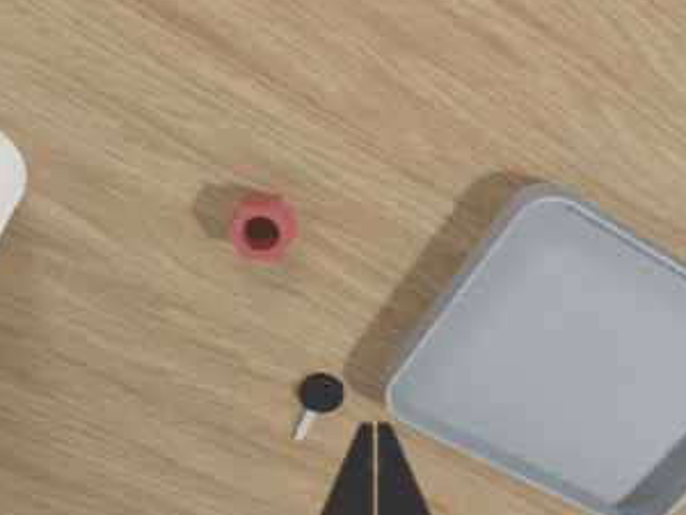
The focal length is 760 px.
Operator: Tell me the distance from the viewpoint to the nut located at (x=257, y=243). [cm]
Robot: Roughly 42 centimetres.
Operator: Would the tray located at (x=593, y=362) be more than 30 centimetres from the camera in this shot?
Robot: Yes.
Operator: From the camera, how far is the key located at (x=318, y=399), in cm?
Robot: Roughly 48 centimetres.
